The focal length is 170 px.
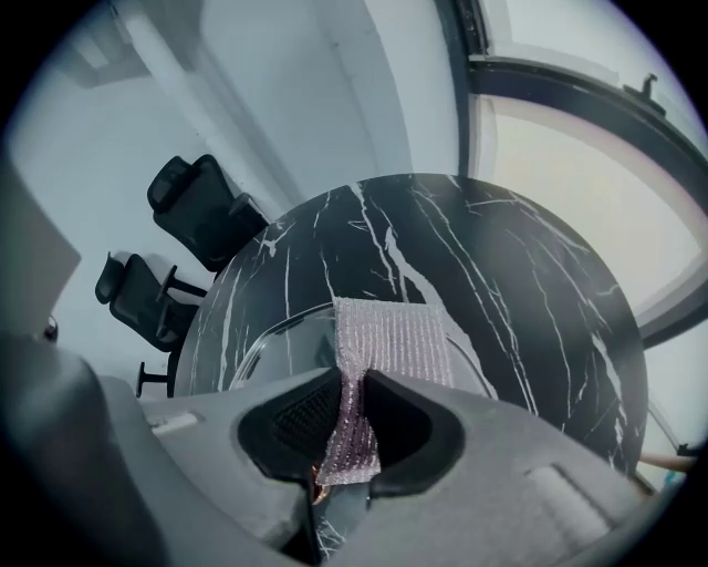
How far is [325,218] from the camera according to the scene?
0.31 metres

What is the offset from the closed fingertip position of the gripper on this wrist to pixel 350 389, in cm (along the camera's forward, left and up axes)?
(-0.5, -0.3, -1.8)

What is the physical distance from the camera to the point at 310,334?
18.8 centimetres

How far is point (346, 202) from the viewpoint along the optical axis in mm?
313

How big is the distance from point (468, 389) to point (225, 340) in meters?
0.34

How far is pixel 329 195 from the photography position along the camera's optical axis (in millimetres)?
356

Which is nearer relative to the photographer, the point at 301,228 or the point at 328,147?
the point at 301,228

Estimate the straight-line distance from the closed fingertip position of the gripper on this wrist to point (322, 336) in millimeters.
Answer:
82

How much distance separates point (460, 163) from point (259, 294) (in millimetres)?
630

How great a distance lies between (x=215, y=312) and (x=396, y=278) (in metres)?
0.37

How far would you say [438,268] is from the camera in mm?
177

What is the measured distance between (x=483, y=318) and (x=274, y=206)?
2.850 ft

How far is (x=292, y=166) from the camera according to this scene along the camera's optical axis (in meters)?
0.63

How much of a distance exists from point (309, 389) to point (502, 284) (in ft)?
0.65

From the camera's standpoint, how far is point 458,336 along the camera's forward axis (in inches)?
5.37

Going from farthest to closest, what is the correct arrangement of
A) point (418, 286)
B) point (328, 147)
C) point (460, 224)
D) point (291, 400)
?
point (328, 147)
point (460, 224)
point (418, 286)
point (291, 400)

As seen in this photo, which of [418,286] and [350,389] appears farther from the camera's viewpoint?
[418,286]

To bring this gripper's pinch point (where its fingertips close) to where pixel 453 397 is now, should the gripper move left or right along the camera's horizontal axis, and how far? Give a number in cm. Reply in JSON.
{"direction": "right", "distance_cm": 5.1}

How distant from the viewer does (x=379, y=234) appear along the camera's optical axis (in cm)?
23.5

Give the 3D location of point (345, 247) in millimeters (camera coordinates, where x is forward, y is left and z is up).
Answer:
(245, 15, 54)

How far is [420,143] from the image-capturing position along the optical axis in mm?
263

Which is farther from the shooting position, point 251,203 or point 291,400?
point 251,203

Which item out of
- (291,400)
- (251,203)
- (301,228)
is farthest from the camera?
(251,203)

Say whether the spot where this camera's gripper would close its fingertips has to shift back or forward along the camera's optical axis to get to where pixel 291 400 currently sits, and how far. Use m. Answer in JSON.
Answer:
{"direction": "back", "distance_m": 0.045}

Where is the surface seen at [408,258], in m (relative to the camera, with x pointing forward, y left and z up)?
(0.197, -0.065, 0.031)

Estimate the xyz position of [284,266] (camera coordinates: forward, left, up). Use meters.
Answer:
(0.274, 0.122, 0.030)

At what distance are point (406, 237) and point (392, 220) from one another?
4.4 cm
